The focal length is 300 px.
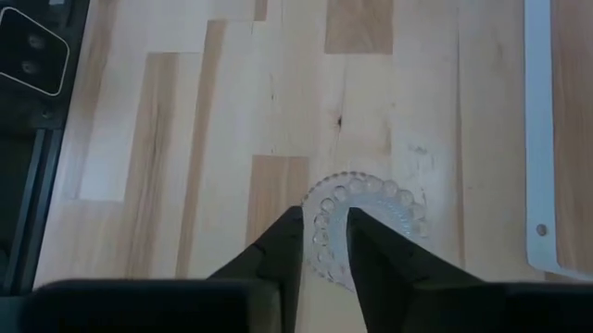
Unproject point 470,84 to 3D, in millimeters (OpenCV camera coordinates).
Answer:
(111, -55, 193)

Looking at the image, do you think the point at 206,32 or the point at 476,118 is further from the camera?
the point at 206,32

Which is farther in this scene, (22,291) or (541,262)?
(22,291)

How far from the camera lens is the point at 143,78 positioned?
0.711 ft

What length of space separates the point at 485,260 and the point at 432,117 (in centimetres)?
9.1

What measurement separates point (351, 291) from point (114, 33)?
248 millimetres

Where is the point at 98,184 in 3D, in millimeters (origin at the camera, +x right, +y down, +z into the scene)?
(-137, 10, 208)

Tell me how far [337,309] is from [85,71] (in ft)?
0.796

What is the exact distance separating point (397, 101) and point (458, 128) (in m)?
0.041

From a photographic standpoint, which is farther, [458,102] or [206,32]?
[206,32]

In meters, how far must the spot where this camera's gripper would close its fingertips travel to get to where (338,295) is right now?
0.094

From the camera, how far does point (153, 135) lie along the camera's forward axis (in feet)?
0.686

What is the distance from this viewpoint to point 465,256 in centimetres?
17.8

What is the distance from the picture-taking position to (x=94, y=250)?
0.659 feet

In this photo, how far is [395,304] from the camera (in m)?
0.065

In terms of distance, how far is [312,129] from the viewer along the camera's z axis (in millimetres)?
199

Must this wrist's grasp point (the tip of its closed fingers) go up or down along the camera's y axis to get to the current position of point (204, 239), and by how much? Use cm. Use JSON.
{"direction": "down", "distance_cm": 2.6}

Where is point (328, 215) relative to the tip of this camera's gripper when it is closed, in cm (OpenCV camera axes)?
(0.9, 1.1, 8.0)

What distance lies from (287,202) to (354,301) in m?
0.072

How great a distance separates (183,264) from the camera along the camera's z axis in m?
0.194

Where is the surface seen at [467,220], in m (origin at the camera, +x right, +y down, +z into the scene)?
(0.102, 0.031, 0.181)

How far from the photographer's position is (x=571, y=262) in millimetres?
172

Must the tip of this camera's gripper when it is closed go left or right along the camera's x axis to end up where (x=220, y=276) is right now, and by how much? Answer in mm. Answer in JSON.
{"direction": "left", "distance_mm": 26}

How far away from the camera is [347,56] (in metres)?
0.204

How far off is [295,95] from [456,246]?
13.8 cm
